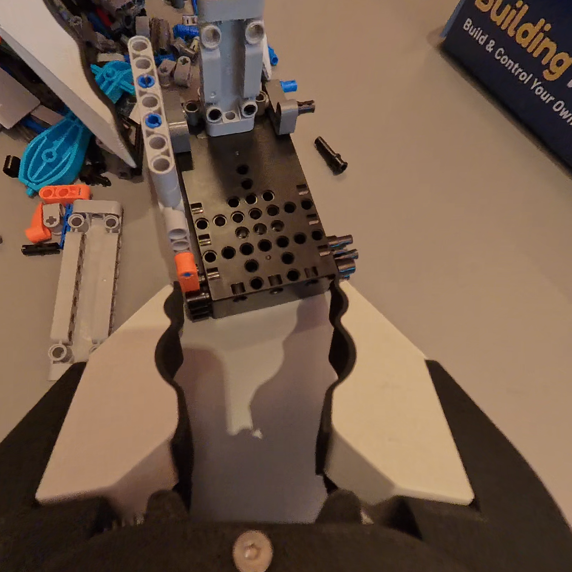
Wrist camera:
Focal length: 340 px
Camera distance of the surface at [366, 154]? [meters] The surface at [366, 154] sits about 0.208 m away.
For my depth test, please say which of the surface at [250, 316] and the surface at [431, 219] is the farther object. Probably the surface at [431, 219].
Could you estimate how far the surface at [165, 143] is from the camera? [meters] I'd say 0.114 m.
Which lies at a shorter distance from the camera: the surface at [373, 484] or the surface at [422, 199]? It looks like the surface at [373, 484] is nearer.
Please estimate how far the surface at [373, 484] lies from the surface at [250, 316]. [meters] Straight line: 0.108 m.
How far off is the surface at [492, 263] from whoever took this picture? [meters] Looks like 0.191 m.
